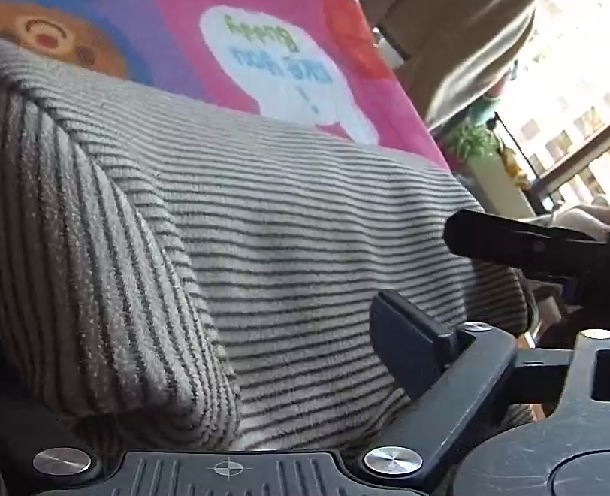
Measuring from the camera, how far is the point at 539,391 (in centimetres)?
9.2

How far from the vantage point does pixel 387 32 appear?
117.7 cm

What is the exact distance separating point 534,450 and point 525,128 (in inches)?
90.99

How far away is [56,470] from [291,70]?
34.2 centimetres

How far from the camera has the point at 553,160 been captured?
2.08m

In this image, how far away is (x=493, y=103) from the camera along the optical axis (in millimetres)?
1324

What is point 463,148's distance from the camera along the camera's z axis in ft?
6.14

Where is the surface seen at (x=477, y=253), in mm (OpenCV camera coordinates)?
(65, 3, 208)

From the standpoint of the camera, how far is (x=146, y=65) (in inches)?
10.27

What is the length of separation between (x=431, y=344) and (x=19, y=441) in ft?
0.28

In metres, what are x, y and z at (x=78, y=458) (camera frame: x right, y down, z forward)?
(-0.028, 0.028, 0.065)

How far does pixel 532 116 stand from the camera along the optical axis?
2119 mm

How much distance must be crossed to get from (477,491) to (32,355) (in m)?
0.07

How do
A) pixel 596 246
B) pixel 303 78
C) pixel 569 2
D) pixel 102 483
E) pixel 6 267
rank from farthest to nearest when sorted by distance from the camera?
pixel 569 2 → pixel 303 78 → pixel 596 246 → pixel 6 267 → pixel 102 483

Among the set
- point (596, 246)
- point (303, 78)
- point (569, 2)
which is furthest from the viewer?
point (569, 2)

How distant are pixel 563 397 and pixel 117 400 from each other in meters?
0.07

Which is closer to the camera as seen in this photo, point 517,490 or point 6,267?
point 517,490

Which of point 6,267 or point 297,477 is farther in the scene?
point 6,267

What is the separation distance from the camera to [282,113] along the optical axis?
32.8cm

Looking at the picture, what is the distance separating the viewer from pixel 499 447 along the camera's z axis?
0.226 feet

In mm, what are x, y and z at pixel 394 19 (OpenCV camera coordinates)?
(204, -489, 1153)

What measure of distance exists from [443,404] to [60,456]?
5.4cm

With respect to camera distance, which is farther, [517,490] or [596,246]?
[596,246]
